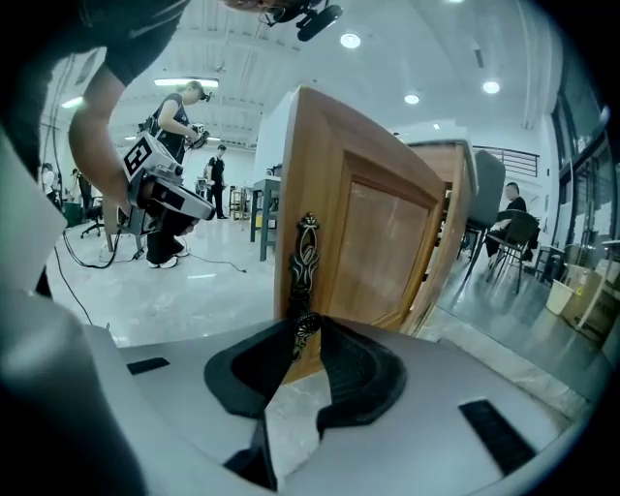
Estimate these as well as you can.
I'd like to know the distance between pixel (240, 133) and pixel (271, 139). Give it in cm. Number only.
228.6
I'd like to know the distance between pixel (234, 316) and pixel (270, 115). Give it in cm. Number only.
388.9
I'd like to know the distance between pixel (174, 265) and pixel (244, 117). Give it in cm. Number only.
450.0
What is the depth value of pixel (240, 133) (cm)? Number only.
402.0
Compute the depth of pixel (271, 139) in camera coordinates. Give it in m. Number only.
2.915
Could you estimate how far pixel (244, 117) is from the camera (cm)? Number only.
321.3
